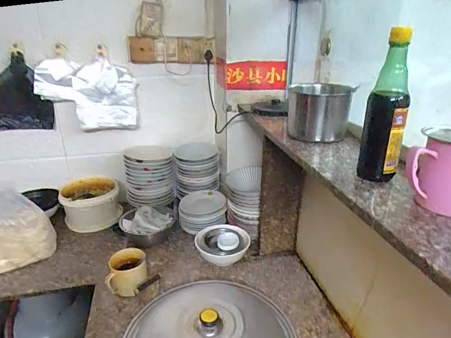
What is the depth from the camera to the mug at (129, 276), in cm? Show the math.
Edge pixels: (126, 248), (126, 297)
Real span parallel to the image plane ≈ 13.8 cm
Span in the image = 297 − 248 = 49 px
Focal length ≈ 330 px
Distance = focal length × real span ÷ span in the image = 330 × 13.8 ÷ 49 = 92.9 cm
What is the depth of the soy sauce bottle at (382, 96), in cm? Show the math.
Edge pixels: (403, 26), (373, 181)
Real span parallel to the image plane ≈ 24.9 cm
Span in the image = √((403 − 373)² + (181 − 26)²) = 158 px
Distance = focal length × real span ÷ span in the image = 330 × 24.9 ÷ 158 = 52.0 cm
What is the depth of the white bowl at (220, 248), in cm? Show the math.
Edge pixels: (194, 242), (251, 242)
Real span parallel to the image plane ≈ 18.3 cm
Span in the image = 251 − 194 = 57 px
Distance = focal length × real span ÷ span in the image = 330 × 18.3 ÷ 57 = 105.9 cm
